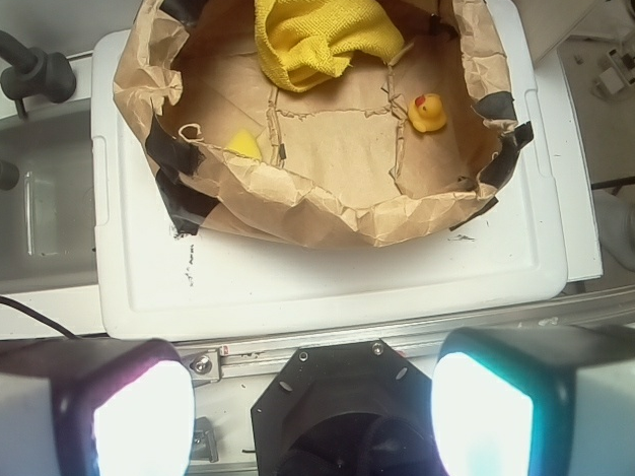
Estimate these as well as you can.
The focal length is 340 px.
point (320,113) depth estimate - 0.279 m
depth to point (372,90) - 0.283 m
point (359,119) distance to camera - 0.281 m
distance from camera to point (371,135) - 0.280 m
